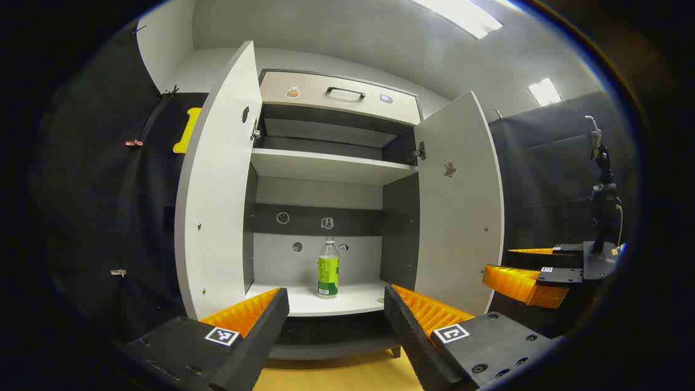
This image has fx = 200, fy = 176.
Looking at this photo, what's the depth of the green-labelled bottle located at (328, 269), in cm?
Answer:
54.5 cm.
Depth reading at the handled drawer located at (341, 97), in cm?
Answer:
53.6 cm.
Which sits further from the lens, the spot at (421, 125) or the spot at (472, 137)?
Answer:
The spot at (421, 125).
which is nearer, the spot at (314, 219) or the spot at (455, 238)
Answer:
The spot at (455, 238).
Find the depth of the spot at (364, 199). In cm, please.
Answer:
78.5 cm.
Work out which of the spot at (232, 210) and the spot at (272, 260) is closer to the camera.
Answer:
The spot at (232, 210).
